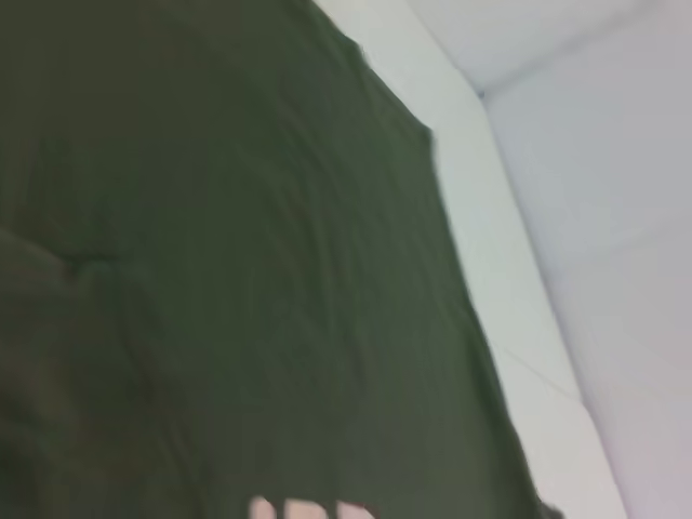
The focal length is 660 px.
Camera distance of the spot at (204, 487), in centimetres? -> 25cm or so.
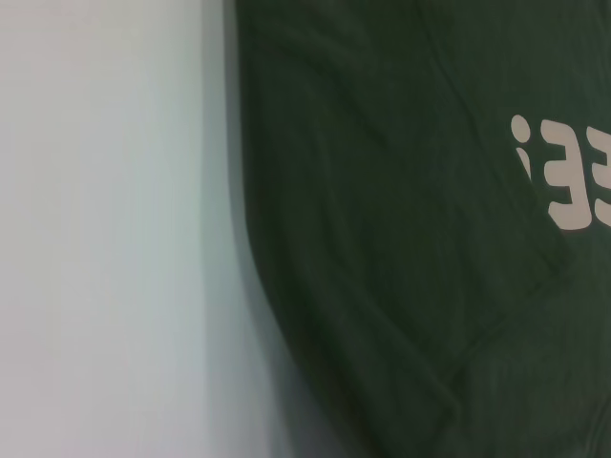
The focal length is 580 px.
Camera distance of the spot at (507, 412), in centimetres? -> 23cm or so.
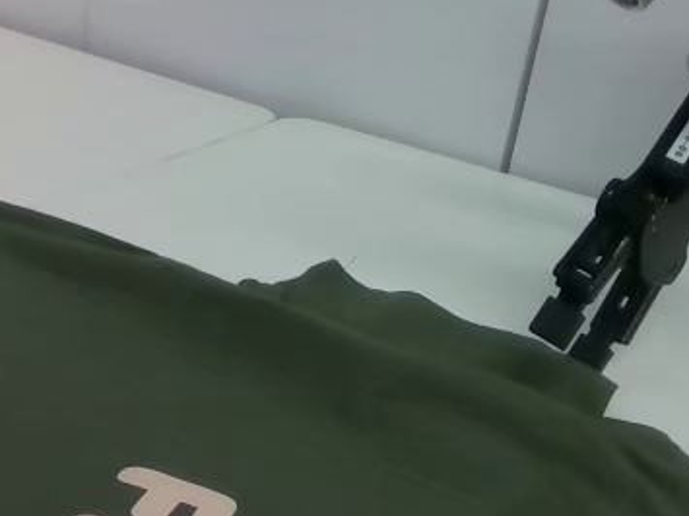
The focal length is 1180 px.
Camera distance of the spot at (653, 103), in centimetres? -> 82cm or so.
